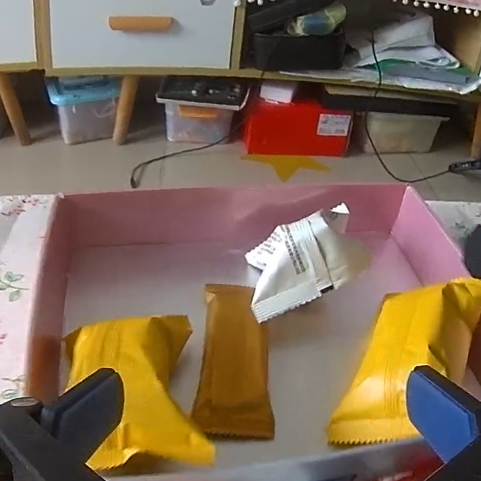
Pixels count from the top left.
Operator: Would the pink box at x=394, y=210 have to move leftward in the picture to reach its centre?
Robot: Yes
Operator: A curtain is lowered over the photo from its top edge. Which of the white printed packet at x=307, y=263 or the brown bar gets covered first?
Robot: The white printed packet
